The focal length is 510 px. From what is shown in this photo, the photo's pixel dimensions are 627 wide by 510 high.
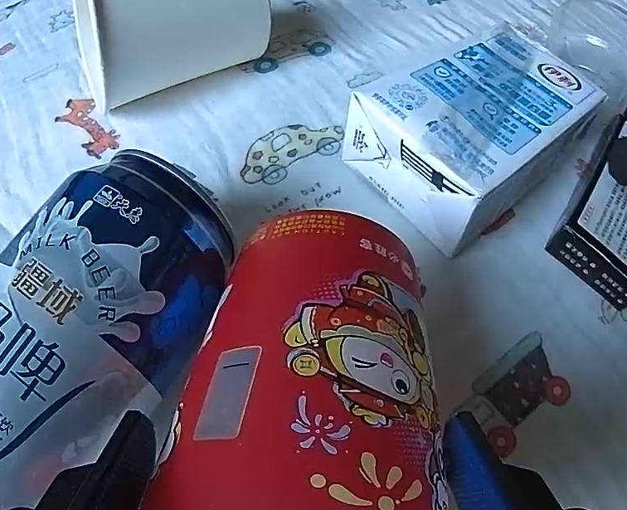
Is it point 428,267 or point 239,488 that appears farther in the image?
point 428,267

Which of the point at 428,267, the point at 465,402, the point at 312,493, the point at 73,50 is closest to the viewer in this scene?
the point at 312,493

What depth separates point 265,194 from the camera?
0.207 m

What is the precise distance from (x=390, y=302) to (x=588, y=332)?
11.1cm

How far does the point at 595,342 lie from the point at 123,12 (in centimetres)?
23.0

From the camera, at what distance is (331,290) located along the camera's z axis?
11.8 cm

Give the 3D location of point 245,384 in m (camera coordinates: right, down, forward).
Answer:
(-0.013, 0.026, 0.100)

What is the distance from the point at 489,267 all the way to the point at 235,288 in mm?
111

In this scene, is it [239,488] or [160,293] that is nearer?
[239,488]

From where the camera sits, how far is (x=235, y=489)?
0.270 ft

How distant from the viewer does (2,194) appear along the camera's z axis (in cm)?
20.4

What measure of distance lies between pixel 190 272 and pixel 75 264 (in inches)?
1.19

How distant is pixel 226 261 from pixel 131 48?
0.370 ft

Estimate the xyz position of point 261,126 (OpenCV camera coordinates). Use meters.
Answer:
(-0.023, -0.059, 0.228)

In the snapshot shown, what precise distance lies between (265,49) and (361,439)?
0.739ft

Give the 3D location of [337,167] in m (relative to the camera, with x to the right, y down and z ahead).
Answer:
(0.010, -0.038, 0.217)

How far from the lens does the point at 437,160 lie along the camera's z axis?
16.8 centimetres

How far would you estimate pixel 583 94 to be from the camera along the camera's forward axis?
195mm

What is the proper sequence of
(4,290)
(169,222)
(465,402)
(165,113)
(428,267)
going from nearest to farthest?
1. (4,290)
2. (169,222)
3. (465,402)
4. (428,267)
5. (165,113)

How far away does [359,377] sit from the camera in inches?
3.98

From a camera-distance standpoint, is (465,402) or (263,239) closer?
(263,239)

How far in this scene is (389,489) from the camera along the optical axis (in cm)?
8.5

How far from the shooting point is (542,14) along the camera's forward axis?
0.310 meters
